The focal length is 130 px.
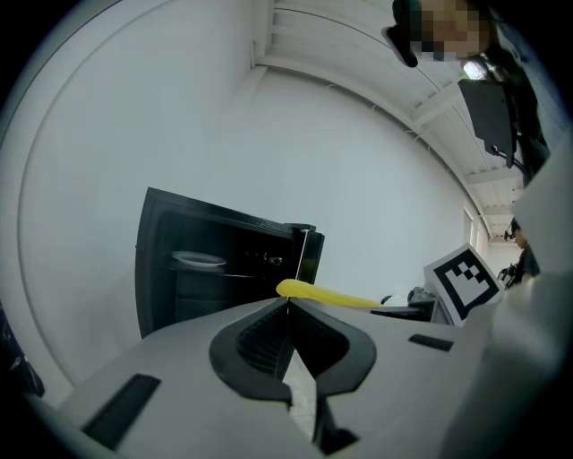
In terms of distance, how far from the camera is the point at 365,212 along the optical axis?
108.8 centimetres

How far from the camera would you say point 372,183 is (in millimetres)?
1106

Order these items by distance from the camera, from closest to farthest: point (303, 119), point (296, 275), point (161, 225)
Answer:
1. point (161, 225)
2. point (296, 275)
3. point (303, 119)

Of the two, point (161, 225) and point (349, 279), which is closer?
point (161, 225)

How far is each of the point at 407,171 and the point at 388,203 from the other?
1.963 ft

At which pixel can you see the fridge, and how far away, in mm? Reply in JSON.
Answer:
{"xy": [215, 264], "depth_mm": 392}

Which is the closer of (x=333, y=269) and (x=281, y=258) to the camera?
(x=281, y=258)

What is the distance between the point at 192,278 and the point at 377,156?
5.742ft

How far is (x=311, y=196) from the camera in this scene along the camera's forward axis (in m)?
1.009

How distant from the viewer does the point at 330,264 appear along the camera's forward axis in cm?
102.5

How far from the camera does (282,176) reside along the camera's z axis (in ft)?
3.194

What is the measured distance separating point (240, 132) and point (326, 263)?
125.3cm

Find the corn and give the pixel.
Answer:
[327, 293]

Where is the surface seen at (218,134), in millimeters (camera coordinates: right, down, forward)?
(-554, -768, 881)

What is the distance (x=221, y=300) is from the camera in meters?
0.540

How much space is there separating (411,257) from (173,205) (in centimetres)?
191.0

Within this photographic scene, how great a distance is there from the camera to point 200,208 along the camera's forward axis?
0.237 m

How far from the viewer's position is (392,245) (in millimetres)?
1135

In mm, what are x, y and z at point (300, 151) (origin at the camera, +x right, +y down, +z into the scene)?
(107, -639, 1003)
